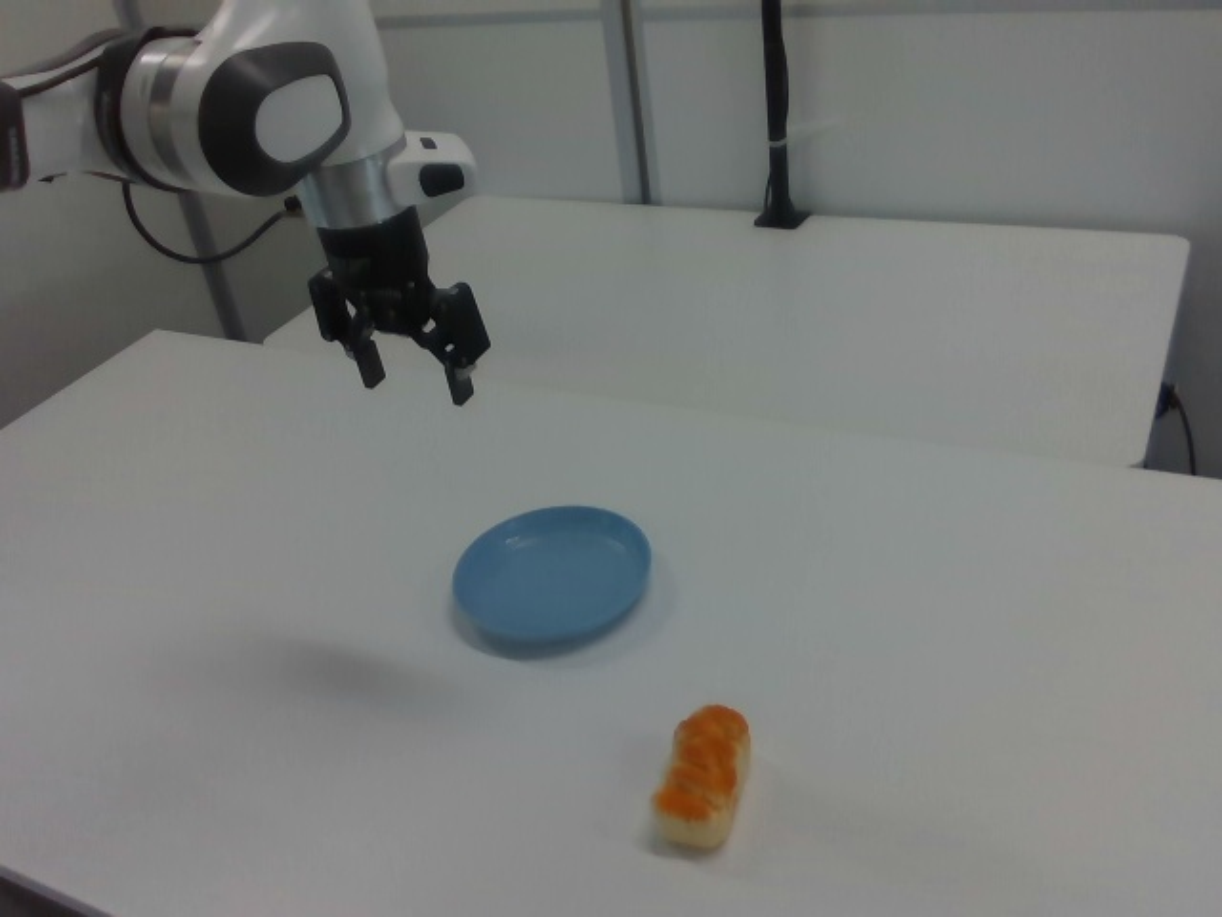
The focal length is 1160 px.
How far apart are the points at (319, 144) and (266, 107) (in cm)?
4.6
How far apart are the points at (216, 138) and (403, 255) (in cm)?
18.6
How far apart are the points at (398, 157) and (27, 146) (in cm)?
23.6
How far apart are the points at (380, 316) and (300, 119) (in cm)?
21.1
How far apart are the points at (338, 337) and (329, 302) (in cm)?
3.5
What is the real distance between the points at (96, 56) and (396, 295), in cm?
25.8
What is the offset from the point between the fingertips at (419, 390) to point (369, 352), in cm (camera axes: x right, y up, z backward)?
-4.2, 3.2, -0.3
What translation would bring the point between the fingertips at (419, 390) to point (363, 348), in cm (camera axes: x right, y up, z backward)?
-4.5, 3.5, 0.3
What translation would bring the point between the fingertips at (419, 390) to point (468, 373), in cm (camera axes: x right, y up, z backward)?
4.6, 1.1, 4.0
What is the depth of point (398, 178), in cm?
82.6
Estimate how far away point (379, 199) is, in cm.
82.6
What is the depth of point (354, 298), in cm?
91.9
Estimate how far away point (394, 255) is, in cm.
85.9
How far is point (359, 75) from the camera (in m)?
0.781
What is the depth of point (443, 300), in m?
0.871
